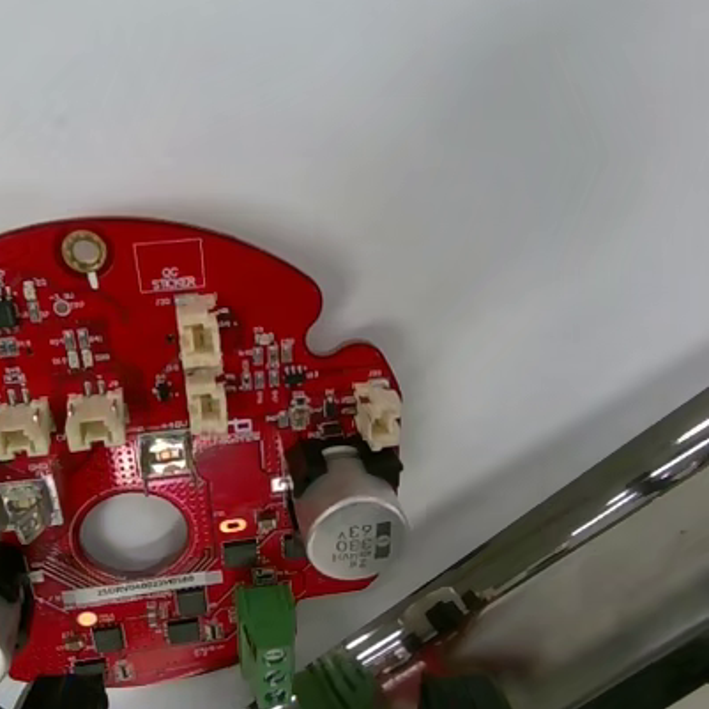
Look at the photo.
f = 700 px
The silver cylinder at (347, 518) from the circuit board at (62, 373), distance?
A: 98 mm B: 207 mm C: 436 mm D: 47 mm
D

The silver cylinder at (347, 518) width?
17 mm

Estimate the camera's range to the silver cylinder at (347, 518).
A: 206 mm B: 101 mm
B

How long is the green connector at (266, 625), as best you can tell?
21 mm

What depth does the camera see the green connector at (266, 625) at?
A: 67 mm B: 119 mm
B

